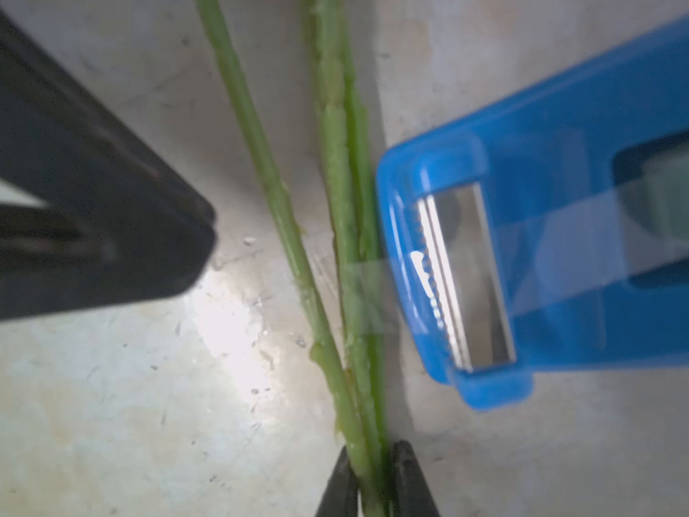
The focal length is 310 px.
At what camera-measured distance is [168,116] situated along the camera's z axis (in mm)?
88

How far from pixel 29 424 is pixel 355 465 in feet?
0.346

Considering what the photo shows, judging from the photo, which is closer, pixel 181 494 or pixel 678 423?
pixel 678 423

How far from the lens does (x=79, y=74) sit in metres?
0.090

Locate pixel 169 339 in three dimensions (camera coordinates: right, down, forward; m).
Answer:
(-0.051, 0.022, 0.098)

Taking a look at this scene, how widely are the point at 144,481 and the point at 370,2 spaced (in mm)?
145

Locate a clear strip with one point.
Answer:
(373,302)

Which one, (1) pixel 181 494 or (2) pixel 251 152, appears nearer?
(2) pixel 251 152

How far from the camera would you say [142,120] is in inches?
3.50

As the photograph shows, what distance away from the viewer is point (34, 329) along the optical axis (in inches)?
4.10

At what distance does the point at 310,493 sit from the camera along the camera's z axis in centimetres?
9.8

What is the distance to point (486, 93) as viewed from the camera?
7.4 centimetres

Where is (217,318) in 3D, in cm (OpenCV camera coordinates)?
(-3.6, 1.6, 9.4)

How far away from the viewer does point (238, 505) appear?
103 mm

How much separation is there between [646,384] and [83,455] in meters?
0.171

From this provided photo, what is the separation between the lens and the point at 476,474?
0.088m

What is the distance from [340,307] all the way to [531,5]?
0.083 metres
